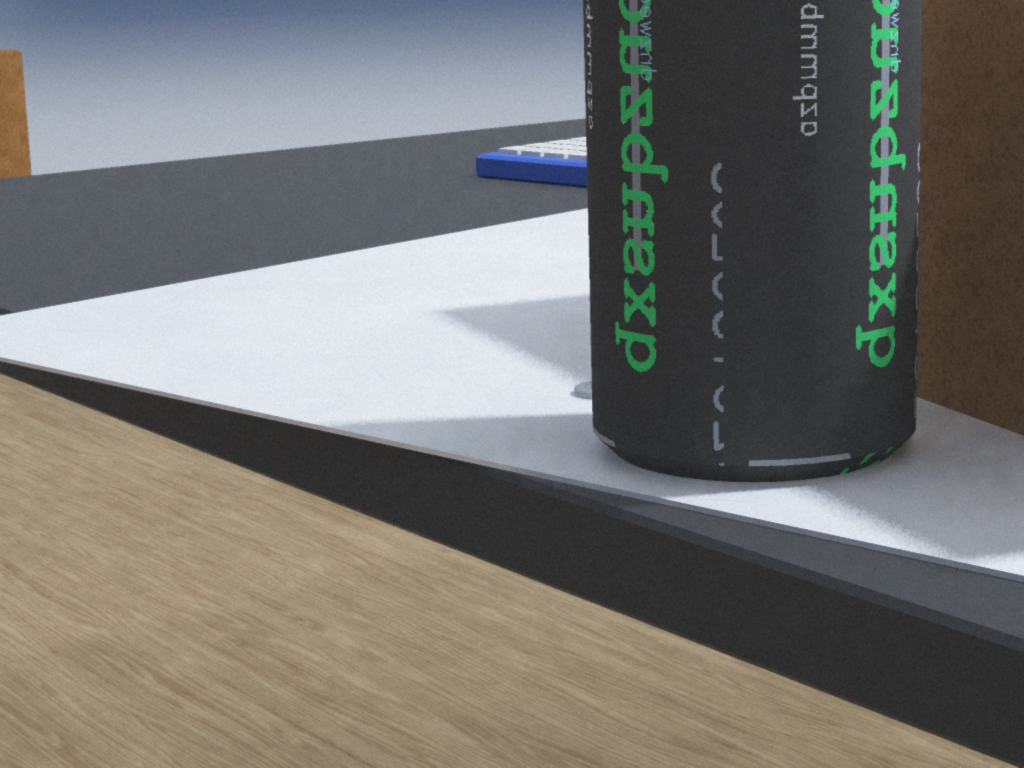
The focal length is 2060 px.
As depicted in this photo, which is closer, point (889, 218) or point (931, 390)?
point (889, 218)

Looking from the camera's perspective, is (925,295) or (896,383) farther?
(925,295)

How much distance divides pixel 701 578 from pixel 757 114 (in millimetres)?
116

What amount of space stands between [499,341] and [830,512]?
0.785ft

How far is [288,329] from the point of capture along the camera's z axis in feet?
2.500

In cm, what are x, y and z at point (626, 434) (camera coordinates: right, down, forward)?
(3.1, 1.3, 54.8)

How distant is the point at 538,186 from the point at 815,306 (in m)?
0.648

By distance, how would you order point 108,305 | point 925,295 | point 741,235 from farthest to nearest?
point 108,305, point 925,295, point 741,235

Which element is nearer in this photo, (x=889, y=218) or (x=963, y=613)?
(x=963, y=613)

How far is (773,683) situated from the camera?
2.255m

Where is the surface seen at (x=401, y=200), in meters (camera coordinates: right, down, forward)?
(-0.060, -0.100, 1.120)

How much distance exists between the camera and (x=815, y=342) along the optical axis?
0.524m

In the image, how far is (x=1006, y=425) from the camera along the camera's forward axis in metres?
0.584

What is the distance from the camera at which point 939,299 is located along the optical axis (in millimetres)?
608

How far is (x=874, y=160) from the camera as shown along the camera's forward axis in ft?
1.713

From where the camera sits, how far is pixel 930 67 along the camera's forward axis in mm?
599

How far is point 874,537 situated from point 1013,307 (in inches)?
4.63

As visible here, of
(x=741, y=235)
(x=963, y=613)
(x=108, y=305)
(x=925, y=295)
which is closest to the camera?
(x=963, y=613)

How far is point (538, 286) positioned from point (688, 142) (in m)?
0.321

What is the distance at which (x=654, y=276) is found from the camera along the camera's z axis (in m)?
0.530

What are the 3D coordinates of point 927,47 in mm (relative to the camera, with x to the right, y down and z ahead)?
(121, -98, 600)

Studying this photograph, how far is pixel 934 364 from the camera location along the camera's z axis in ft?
2.017

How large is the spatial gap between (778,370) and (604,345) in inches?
2.03
